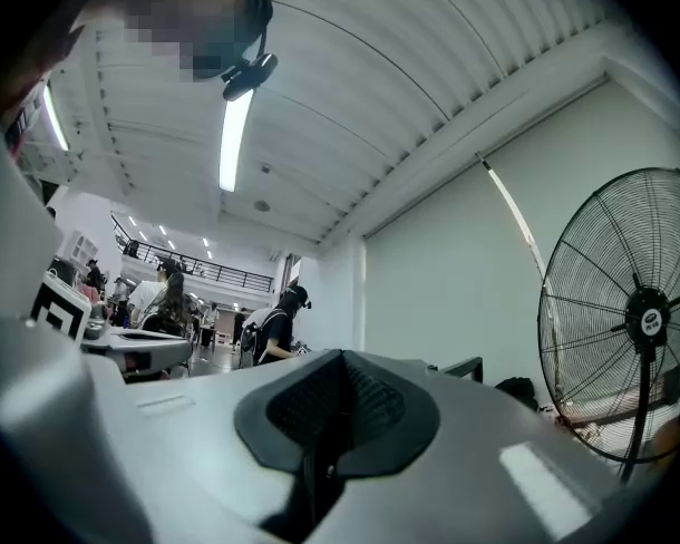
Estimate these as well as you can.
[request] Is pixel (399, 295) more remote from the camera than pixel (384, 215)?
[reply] Nope
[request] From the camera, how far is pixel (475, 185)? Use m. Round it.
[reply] 1.1
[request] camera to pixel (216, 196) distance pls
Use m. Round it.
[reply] 1.9
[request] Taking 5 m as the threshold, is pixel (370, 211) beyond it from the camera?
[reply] Nope
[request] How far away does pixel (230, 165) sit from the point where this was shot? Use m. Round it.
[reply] 1.3
